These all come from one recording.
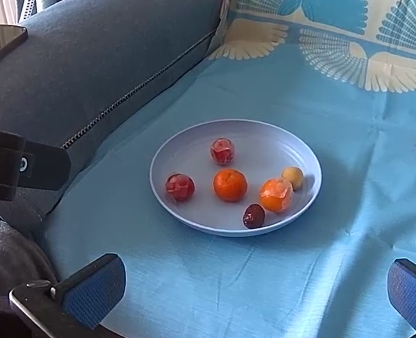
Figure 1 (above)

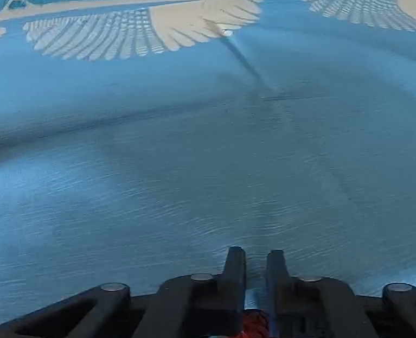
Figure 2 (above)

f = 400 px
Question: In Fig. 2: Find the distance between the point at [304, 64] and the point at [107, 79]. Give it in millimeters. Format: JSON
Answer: {"answer_mm": 156}

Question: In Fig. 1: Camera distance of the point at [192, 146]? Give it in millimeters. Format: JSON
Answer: {"answer_mm": 521}

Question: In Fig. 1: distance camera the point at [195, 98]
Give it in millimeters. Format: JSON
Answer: {"answer_mm": 627}

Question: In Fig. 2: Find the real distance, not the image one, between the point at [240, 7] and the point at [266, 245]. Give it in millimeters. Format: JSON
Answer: {"answer_mm": 330}

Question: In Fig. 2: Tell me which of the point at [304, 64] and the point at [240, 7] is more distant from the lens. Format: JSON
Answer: {"answer": "point at [240, 7]"}

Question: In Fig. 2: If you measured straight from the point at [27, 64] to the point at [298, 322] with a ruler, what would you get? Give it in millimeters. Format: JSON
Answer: {"answer_mm": 348}

